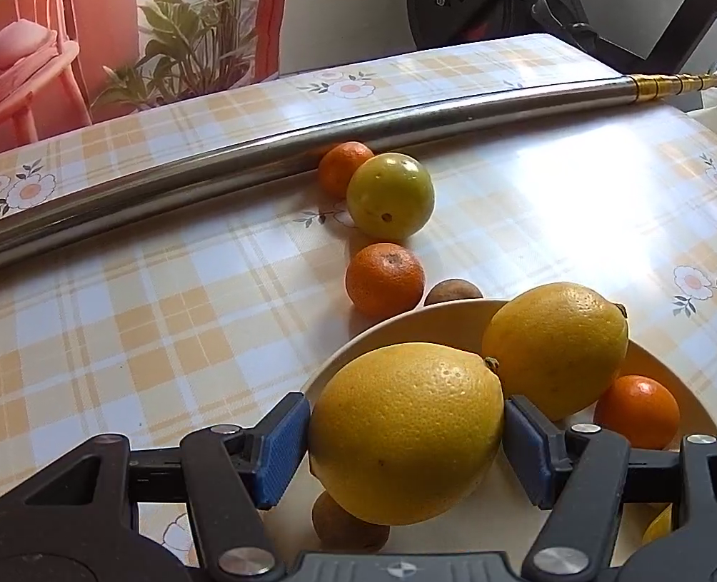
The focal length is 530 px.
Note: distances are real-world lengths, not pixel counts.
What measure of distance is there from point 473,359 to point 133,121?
0.35 meters

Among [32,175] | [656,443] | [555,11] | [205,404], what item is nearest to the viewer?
[656,443]

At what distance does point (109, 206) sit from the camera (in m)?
0.27

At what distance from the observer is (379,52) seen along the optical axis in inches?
59.47

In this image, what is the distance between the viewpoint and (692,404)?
0.20 m

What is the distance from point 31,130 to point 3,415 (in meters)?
0.50

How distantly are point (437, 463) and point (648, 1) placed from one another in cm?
131.2

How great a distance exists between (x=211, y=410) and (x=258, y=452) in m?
0.13

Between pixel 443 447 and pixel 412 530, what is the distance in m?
0.08

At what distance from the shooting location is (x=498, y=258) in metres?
0.29

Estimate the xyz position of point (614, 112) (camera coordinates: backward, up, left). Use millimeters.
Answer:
(-438, 167, -236)

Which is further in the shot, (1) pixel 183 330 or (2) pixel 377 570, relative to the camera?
(1) pixel 183 330

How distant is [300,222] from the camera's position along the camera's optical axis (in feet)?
1.00

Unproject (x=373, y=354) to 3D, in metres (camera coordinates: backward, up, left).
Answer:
(-0.146, -0.017, -0.004)

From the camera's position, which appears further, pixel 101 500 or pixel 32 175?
pixel 32 175

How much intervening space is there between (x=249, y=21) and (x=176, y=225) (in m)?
0.73

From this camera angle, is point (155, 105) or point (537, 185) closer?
point (537, 185)

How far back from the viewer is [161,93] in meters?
0.77

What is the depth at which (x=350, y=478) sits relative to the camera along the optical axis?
129mm

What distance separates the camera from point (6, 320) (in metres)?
0.24

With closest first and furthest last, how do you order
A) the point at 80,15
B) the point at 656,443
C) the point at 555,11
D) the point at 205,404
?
the point at 656,443
the point at 205,404
the point at 80,15
the point at 555,11

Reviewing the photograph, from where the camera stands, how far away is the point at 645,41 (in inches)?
40.84

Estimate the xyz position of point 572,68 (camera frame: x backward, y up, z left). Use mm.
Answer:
(-510, 243, -228)
